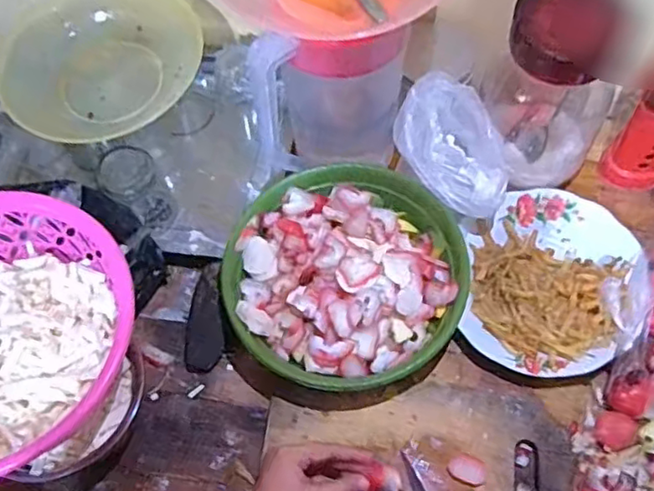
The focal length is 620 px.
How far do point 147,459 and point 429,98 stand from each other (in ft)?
1.529

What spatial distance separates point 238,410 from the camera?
636mm

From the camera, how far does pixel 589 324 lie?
623mm

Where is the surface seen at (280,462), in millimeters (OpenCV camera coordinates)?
(-41, 188, 514)

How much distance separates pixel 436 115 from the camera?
661 millimetres

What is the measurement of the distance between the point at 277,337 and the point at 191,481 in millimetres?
171

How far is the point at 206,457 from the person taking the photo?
61.2 cm

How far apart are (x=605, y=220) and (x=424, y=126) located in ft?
0.729

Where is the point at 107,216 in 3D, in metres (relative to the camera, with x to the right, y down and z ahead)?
(-0.235, -0.025, 0.686)

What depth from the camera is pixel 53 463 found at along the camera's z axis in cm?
54.0

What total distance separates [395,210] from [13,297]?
385 millimetres

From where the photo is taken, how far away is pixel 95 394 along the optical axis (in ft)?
1.545

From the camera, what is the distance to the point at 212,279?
0.671 meters

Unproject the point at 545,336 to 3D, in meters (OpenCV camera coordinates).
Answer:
(0.221, 0.095, 0.619)

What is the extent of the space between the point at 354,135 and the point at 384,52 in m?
0.109

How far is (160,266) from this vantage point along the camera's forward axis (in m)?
0.695

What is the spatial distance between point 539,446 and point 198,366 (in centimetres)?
36.0

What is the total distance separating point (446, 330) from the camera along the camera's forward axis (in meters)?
0.591
